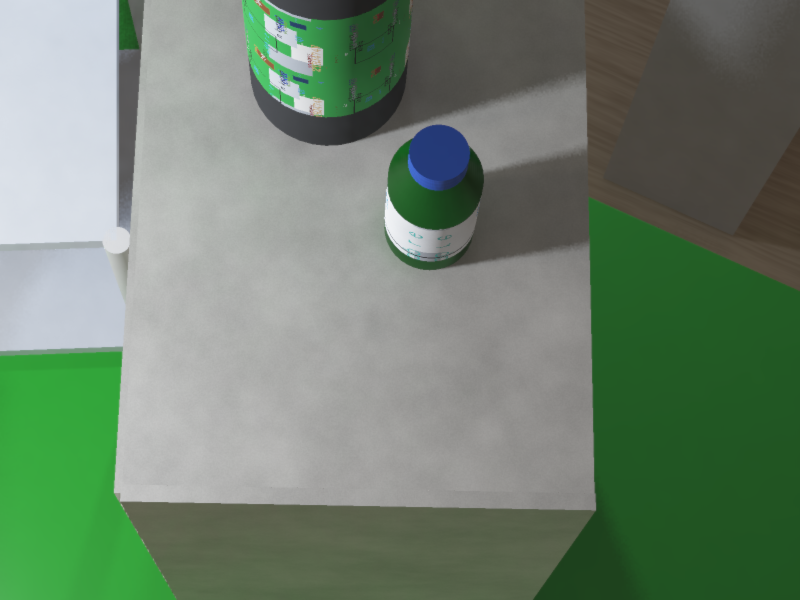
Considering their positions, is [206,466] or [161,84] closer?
[206,466]

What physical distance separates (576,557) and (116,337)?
435 mm

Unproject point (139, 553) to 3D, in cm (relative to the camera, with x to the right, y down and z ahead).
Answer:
(-21.8, 21.2, 151.1)

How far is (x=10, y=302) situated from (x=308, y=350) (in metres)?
0.656

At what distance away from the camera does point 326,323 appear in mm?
974

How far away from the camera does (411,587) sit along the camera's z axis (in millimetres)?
1209

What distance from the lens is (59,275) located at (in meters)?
1.568

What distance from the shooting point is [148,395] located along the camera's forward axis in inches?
37.75

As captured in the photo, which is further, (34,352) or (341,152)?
(34,352)

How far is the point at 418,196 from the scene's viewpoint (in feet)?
2.967

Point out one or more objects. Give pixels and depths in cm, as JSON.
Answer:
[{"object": "bottle", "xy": [433, 198], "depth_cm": 90.2}]

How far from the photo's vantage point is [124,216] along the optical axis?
62.45 inches

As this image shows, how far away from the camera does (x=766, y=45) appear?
2.068 metres

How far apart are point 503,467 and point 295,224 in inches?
6.91

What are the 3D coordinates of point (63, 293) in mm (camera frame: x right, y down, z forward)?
(-291, -6, 1563)

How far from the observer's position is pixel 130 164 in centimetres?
160.1

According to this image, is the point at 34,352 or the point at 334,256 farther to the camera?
the point at 34,352

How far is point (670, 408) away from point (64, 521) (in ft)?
1.728
